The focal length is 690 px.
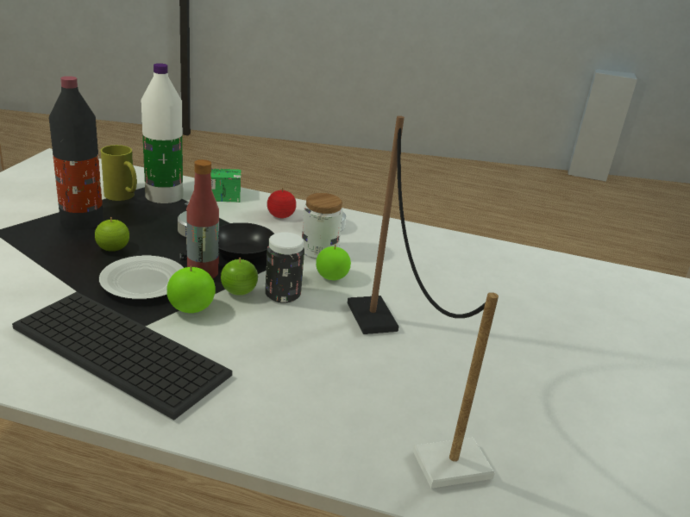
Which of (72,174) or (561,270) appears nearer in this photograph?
(72,174)

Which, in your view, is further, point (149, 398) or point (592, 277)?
point (592, 277)

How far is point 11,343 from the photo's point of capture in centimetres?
111.1

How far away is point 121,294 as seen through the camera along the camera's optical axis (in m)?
1.24

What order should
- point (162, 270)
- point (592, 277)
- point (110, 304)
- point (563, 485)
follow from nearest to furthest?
point (563, 485), point (110, 304), point (162, 270), point (592, 277)

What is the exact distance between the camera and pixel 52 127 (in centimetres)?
136.5

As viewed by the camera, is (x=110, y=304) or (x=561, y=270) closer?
(x=110, y=304)

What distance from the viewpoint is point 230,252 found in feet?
4.51

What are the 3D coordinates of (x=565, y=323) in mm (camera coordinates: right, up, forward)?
(425, -126, 1331)

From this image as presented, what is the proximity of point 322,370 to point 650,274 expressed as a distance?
2.784ft

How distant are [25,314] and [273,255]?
1.431 feet

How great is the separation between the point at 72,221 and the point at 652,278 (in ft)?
4.15

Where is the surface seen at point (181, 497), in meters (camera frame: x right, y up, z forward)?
(-0.440, -0.644, 1.855)

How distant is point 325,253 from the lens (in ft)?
4.45

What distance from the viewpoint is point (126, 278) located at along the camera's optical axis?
4.283 ft

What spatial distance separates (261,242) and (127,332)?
41.0 centimetres

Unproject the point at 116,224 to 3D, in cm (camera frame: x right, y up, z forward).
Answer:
(-45.4, 6.8, 137.4)

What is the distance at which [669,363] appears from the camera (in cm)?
124.9

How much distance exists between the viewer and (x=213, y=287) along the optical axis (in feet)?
4.01

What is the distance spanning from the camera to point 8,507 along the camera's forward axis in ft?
5.81

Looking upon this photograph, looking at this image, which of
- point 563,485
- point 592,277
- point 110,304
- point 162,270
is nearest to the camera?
point 563,485

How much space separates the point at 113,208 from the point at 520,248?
0.94 m

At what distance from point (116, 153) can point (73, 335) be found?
2.056 feet
